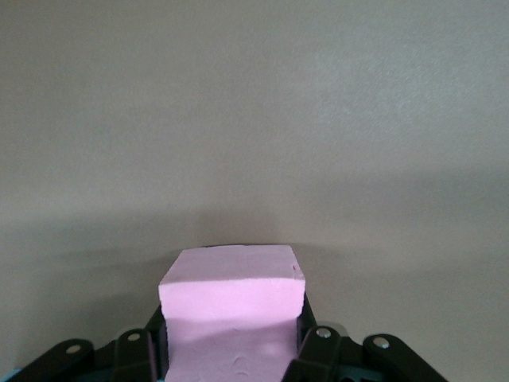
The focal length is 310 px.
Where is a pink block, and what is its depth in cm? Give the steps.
Pixel: (232, 298)
Edge pixels: (163, 313), (299, 313)
Span in the image = 299 - 163 = 136 px
True span ~ 5.7 cm
Distance from the camera = focal length * true span / span in the image = 310 * 5.7 / 136 = 13.0 cm
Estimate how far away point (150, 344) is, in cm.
11.1
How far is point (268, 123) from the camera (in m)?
0.182
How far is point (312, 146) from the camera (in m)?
0.183
